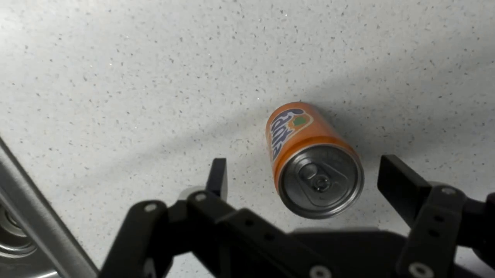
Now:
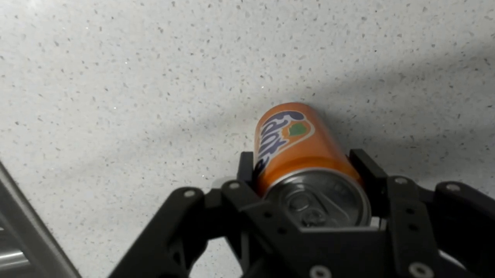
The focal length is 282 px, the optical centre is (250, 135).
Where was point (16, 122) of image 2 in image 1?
[50, 148]
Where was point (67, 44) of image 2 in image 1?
[94, 79]
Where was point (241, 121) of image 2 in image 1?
[242, 129]
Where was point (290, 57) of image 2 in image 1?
[278, 72]
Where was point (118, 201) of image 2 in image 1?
hidden
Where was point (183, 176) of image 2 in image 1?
[196, 180]
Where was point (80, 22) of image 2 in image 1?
[104, 59]
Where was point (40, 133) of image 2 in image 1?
[71, 156]
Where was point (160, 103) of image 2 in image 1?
[174, 120]
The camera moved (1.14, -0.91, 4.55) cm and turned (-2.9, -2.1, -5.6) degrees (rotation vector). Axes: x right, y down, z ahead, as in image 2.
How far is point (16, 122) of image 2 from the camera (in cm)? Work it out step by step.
Same point in image 1: (50, 148)
Lens distortion: small
Without the rotation = (50, 148) rotated by (2.9, 2.1, 5.6) degrees = (65, 115)
Shift in x = 65 - 16 = 49 px
Pixels from centre = 65 - 250 = -185 px
Depth = (focal length · move right - pixels from centre · move ahead) / shift = (282 · 1.14 - (-185) · 4.55) / 49 = (321.48 - (-841.75)) / 49 = 1163.23 / 49 = 23.7 cm
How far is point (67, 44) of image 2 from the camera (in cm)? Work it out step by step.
Same point in image 1: (94, 79)
Lens distortion: small
Without the rotation = (94, 79) rotated by (2.9, 2.1, 5.6) degrees = (112, 51)
Shift in x = 112 - 67 = 45 px
Pixels from centre = 112 - 250 = -138 px
Depth = (focal length · move right - pixels from centre · move ahead) / shift = (282 · 1.14 - (-138) · 4.55) / 45 = (321.48 - (-627.9)) / 45 = 949.38 / 45 = 21.1 cm
